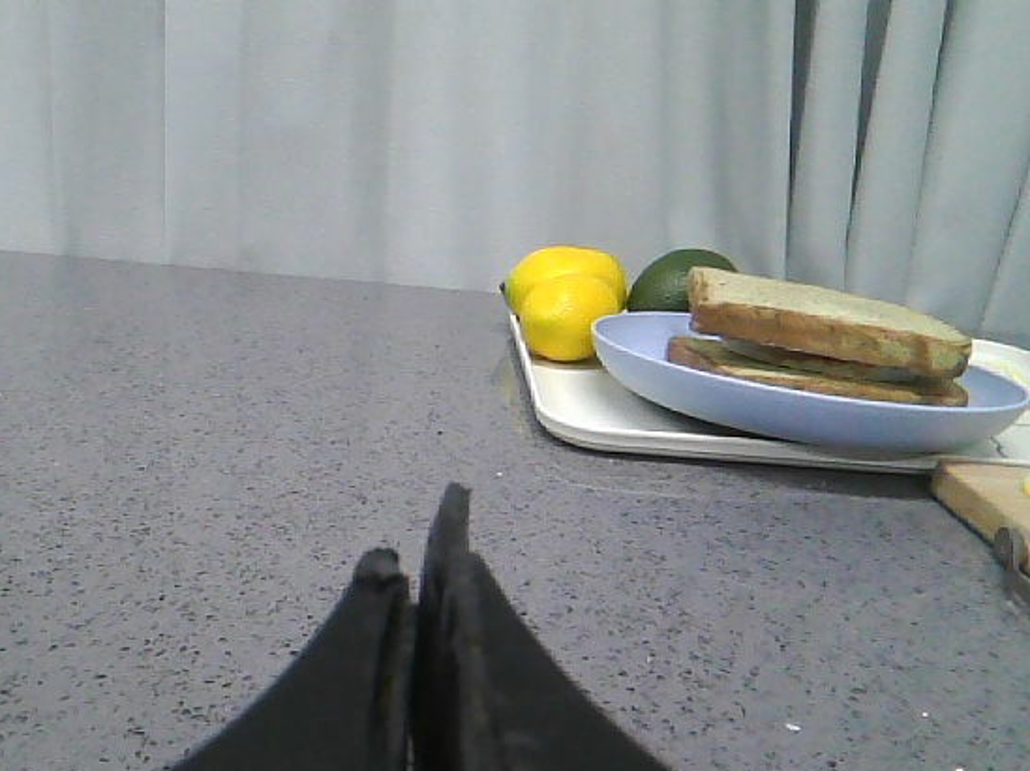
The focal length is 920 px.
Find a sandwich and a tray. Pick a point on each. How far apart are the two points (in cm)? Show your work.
Sandwich: pixel (794, 336), depth ≈ 47.1 cm
Tray: pixel (576, 398), depth ≈ 52.5 cm
Gap in the image plane ≈ 10.7 cm
Depth gap = 52.5 − 47.1 = 5.4 cm
Total distance = √(gap in the image plane² + depth gap²) = √(10.7² + 5.4²) = 12.0 cm
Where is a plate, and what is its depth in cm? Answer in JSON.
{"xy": [715, 404], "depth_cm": 43.7}
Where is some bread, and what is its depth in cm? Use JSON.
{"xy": [832, 323], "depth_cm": 46.7}
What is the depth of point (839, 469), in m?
0.457
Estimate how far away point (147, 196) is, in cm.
75.5
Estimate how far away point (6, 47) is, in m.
0.715
